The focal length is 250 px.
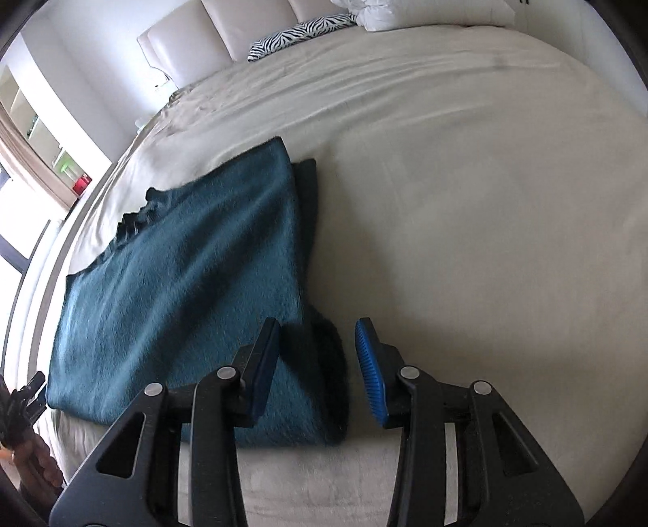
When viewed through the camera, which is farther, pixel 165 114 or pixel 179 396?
pixel 165 114

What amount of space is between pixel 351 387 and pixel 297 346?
0.039 metres

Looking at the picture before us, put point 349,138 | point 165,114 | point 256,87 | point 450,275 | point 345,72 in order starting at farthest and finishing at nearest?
point 165,114, point 256,87, point 345,72, point 349,138, point 450,275

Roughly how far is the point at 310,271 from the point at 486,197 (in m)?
0.141

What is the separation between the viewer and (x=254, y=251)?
0.185 metres

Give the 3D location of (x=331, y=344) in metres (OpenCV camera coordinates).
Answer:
(0.006, 0.050, 0.144)

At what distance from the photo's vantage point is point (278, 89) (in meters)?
0.395

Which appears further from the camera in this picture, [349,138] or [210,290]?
[349,138]

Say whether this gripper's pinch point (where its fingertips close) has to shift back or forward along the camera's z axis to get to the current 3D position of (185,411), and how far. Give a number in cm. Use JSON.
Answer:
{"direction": "back", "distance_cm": 6.8}

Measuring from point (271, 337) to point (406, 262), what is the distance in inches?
3.72

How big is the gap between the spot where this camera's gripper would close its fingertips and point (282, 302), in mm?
35

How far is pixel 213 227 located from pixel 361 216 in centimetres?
13.3

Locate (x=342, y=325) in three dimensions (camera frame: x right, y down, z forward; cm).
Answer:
(1.3, 3.9, 14.5)

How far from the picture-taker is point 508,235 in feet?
0.433

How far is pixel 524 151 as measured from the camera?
150mm

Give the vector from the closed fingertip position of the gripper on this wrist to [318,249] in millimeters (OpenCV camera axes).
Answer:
(-3, -44, 52)

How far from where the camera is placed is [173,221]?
0.250 m

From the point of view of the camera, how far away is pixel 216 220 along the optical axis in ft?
0.717

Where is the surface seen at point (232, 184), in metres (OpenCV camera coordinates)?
(-0.092, -0.079, 0.242)

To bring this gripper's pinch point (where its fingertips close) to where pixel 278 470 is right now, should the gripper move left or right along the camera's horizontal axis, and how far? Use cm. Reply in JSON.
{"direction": "left", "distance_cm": 2.5}

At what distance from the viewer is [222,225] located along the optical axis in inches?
8.34

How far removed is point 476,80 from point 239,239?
36.3 centimetres

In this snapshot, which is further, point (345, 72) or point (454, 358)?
point (345, 72)

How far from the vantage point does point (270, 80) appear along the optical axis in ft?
1.566

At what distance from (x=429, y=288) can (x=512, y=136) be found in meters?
0.177

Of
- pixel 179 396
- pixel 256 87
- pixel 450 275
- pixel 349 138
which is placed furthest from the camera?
pixel 256 87

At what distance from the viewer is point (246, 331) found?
0.147m
